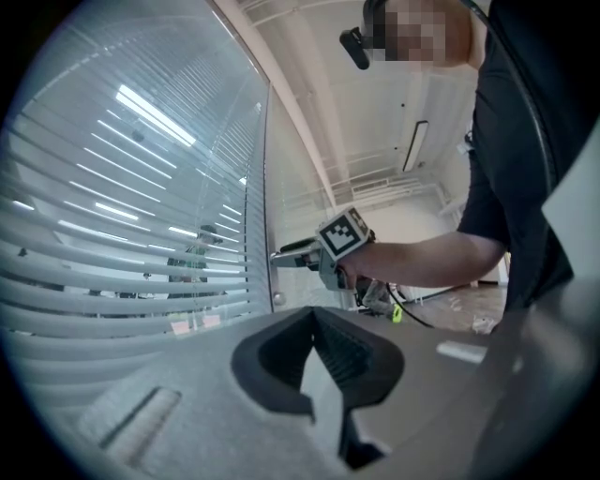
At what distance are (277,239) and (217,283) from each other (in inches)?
8.85

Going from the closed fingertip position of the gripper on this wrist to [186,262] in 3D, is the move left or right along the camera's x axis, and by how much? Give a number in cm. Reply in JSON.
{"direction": "left", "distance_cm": 17.8}

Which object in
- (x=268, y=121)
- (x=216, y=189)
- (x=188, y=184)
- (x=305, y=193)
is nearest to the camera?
(x=188, y=184)

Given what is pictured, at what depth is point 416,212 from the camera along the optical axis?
2.816 m

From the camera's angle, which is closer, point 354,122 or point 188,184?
point 188,184

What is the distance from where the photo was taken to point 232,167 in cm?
29.6

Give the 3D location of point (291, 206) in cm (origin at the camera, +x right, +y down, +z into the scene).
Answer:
(-5.0, -12.2, 56.6)

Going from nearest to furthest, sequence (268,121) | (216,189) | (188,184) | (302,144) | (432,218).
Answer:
(188,184) → (216,189) → (268,121) → (302,144) → (432,218)

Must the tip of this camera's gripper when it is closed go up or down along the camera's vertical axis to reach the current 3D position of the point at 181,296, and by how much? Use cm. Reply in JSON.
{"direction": "down", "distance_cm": 3.0}

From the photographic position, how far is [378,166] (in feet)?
9.049

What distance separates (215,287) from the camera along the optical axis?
20.3 cm

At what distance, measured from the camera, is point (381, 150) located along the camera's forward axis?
2.364 metres

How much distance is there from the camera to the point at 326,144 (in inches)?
91.13

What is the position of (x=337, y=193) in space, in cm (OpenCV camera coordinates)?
(83.8, -107.8, 339.9)

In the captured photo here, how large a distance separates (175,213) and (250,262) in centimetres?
16.9

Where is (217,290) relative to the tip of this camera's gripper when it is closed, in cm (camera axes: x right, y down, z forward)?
(-15.1, 3.5, 9.5)

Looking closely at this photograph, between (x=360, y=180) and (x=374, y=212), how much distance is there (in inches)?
33.20

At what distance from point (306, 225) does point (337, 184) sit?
2.884 meters

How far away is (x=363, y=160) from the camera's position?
263.6 centimetres

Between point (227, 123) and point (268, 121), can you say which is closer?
point (227, 123)

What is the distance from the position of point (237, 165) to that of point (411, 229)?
3.606 meters

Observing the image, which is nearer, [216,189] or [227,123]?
[216,189]

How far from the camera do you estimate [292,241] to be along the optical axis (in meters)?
0.498

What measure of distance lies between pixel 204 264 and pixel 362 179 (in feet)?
11.731

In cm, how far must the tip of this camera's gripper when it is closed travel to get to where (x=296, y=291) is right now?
34.3

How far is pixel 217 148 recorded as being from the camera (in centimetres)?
25.9

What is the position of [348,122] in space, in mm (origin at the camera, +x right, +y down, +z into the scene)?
(729, -1865, 1878)
